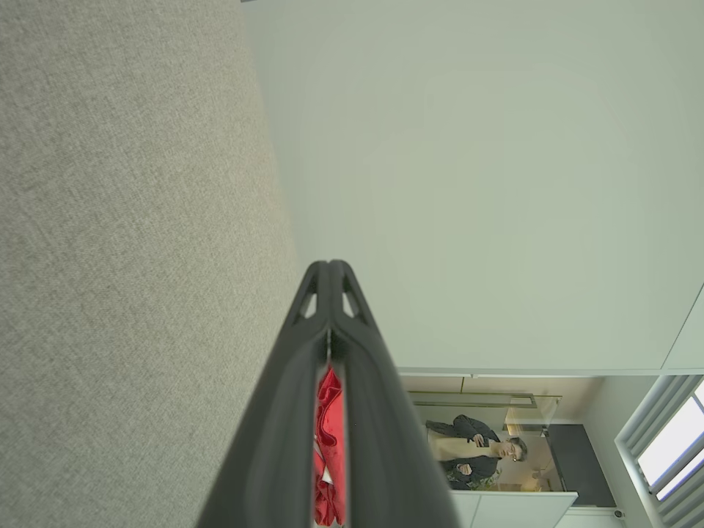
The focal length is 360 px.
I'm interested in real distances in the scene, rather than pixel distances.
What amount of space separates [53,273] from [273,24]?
2.018 ft

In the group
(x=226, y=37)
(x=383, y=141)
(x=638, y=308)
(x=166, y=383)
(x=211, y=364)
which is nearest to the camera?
(x=166, y=383)

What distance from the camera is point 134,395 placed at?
170 mm

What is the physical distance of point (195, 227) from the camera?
215mm

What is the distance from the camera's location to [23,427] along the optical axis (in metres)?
0.119

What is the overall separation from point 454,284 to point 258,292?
25.32 inches

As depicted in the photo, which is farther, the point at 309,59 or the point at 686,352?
the point at 686,352

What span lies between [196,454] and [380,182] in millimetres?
609

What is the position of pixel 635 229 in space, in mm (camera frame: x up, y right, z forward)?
(72, 578, 761)

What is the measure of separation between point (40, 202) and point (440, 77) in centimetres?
63.9

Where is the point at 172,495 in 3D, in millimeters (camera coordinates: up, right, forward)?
(-138, -106, 202)

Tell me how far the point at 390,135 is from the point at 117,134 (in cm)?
58.4

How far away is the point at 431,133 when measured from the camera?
67.1cm

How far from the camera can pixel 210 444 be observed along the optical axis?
23.7 cm

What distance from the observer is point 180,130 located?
7.81 inches

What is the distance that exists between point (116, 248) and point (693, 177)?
0.935 metres

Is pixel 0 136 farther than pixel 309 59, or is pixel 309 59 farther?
pixel 309 59

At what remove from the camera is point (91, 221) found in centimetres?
14.1

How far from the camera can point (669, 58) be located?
1.922ft

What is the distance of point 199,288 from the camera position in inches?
8.62

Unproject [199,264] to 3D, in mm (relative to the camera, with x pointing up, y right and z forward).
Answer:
(0, -97, 219)

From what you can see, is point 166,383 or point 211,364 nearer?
point 166,383

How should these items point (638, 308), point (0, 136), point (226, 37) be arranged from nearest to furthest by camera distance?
point (0, 136), point (226, 37), point (638, 308)
